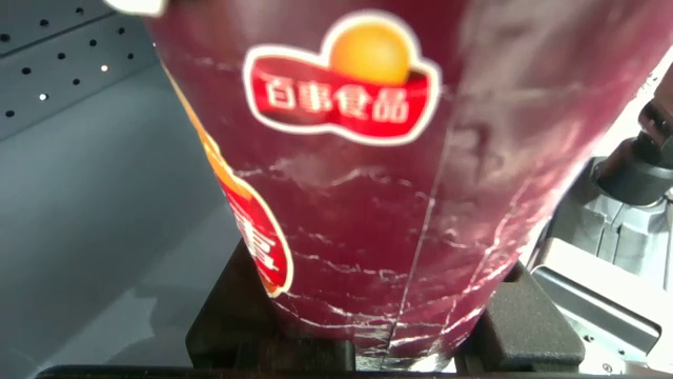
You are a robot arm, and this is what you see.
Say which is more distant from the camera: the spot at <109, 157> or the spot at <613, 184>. The spot at <613, 184>.
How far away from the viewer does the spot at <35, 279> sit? 184 mm.
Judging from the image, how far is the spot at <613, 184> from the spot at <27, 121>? 668 mm.
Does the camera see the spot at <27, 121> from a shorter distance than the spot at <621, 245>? Yes.
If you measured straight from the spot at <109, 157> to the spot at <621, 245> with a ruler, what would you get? 572 mm.
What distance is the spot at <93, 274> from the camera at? 193 mm.
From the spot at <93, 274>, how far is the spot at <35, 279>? 27 mm.
